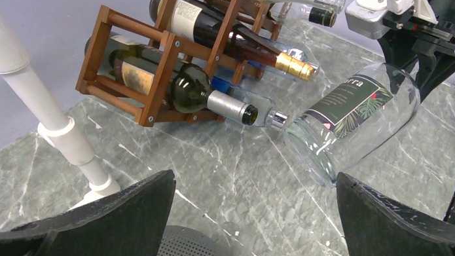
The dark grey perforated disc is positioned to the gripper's left.
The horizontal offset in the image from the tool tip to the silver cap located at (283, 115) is 0.03m right.
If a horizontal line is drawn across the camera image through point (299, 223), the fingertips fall above it.
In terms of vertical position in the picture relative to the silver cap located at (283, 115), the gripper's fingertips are further down.
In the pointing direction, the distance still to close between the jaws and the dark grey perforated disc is 0.04m.
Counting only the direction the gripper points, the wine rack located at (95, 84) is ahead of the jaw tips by 0.24m.
